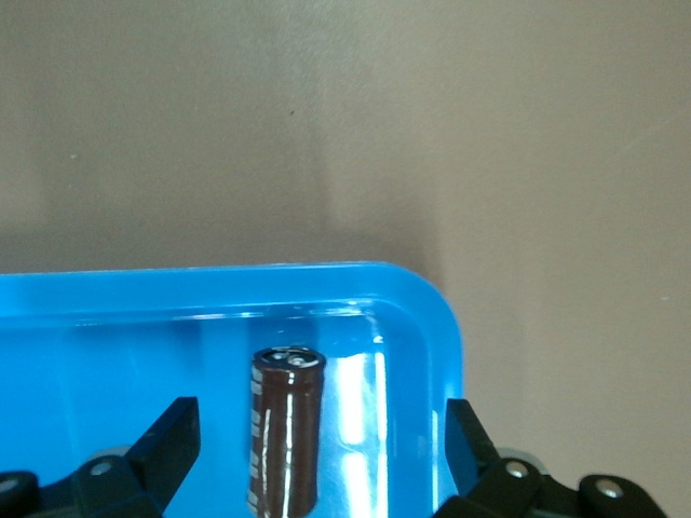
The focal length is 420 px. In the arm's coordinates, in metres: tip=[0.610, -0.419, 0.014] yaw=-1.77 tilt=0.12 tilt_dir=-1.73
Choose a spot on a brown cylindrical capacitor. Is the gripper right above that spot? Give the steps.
Brown cylindrical capacitor: pixel (286, 372)
Going straight down, the gripper lands at: (322, 421)
Offset right in the image: about -0.013 m
Offset up in the image: about 0.024 m
Image right, in the arm's axes = (cos(yaw), sin(yaw)) = (cos(-1.77), sin(-1.77)) = (-0.198, -0.980)
Image up, in the arm's axes = (-sin(yaw), cos(yaw)) = (0.980, -0.198)
Move = offset right * image right + offset up * image up = -0.013 * (-0.198, -0.980) + 0.024 * (0.980, -0.198) = (0.026, 0.008) m
Target = tip + move = (0.610, -0.419) + (0.026, 0.008) = (0.636, -0.411) m
Distance to move = sqrt(0.026^2 + 0.008^2) = 0.027 m
Lined up (within 0.02 m)? 0.027 >= 0.02, so no
